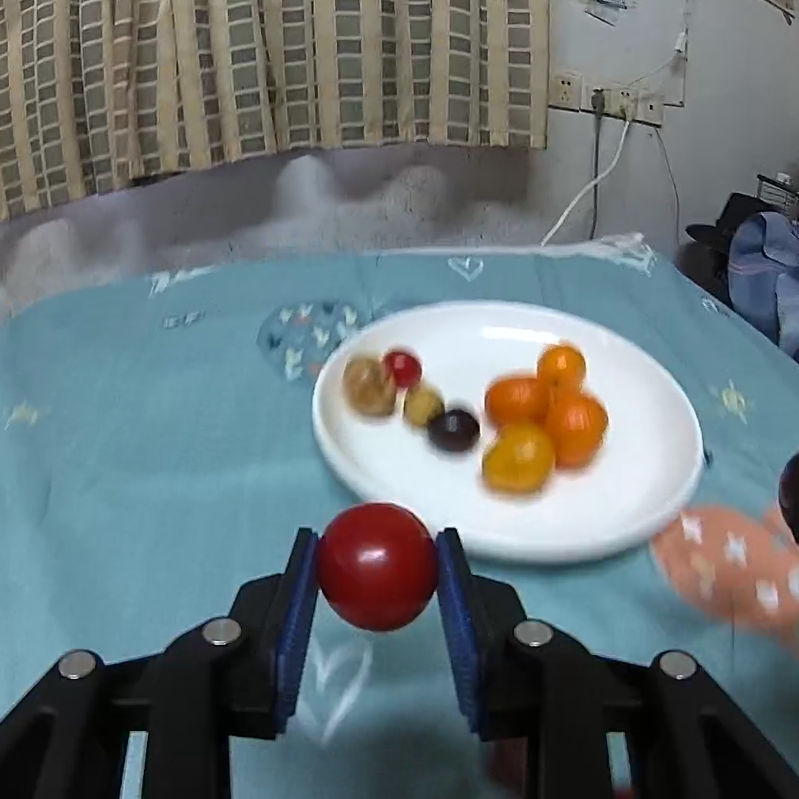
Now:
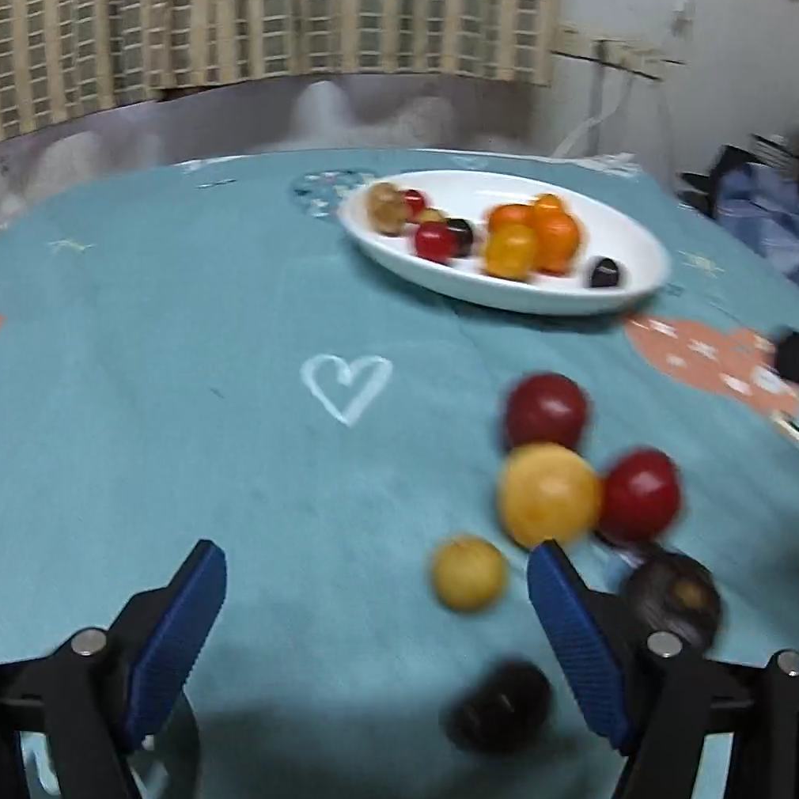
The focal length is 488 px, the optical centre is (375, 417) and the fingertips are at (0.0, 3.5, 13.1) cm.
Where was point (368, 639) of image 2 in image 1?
out of view
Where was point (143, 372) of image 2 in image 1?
[102, 644]
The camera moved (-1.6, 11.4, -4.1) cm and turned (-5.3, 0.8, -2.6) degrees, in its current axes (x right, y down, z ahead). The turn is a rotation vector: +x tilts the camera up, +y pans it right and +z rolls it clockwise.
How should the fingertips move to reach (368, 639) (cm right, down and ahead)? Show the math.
In image 1: out of view, so can't triangulate
Estimated depth ≈ 14.9 cm
Right of the camera ≈ -0.2 cm
Down from the camera ≈ 7.3 cm
Offset = (right, down, depth) - fingertips = (-0.2, 7.3, 14.9) - (0.0, 3.5, 13.1) = (-0.2, 3.8, 1.8) cm
Would the fingertips close on that exact spot? no
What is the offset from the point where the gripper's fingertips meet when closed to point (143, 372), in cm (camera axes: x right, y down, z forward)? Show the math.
In image 1: (102, 644)
Lens distortion: too large to triangulate
Estimated depth ≈ 24.5 cm
Right of the camera ≈ -12.7 cm
Down from the camera ≈ -2.4 cm
Offset = (right, down, depth) - fingertips = (-12.7, -2.4, 24.5) - (0.0, 3.5, 13.1) = (-12.7, -5.9, 11.4) cm
Would the fingertips close on that exact spot? no
